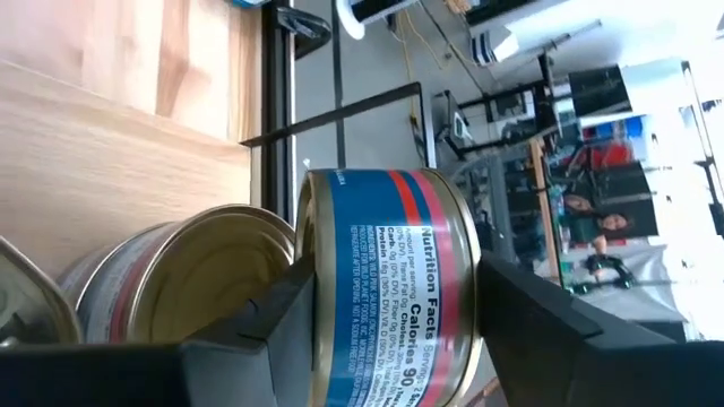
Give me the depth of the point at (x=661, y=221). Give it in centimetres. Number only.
329.1
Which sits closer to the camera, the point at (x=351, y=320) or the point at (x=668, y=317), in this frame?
point at (x=351, y=320)
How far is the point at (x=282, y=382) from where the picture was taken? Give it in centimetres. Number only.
6.6
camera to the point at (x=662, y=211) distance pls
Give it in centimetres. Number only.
331.9
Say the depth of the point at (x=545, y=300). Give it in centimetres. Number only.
7.3
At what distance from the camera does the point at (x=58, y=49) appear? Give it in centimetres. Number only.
20.4
